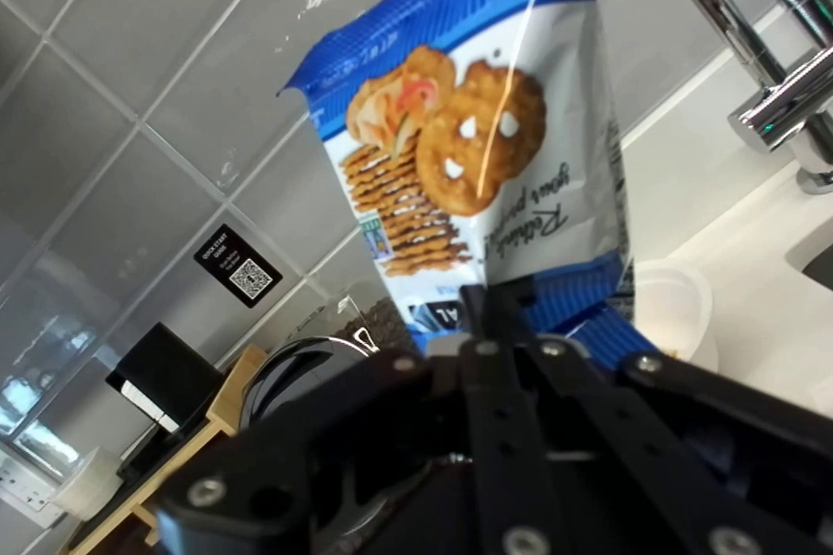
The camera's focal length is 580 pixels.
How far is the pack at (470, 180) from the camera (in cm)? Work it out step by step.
Actual size: about 7.4 cm
Edges: (347, 199), (620, 158)
Size in pixels = sqrt((620 - 347)^2 + (199 - 158)^2) = 276 px
Distance from the camera = focal length * actual size / size in pixels = 580 * 7.4 / 276 = 15.6 cm
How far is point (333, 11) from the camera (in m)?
0.474
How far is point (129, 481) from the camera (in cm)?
54.2
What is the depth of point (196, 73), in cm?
49.8
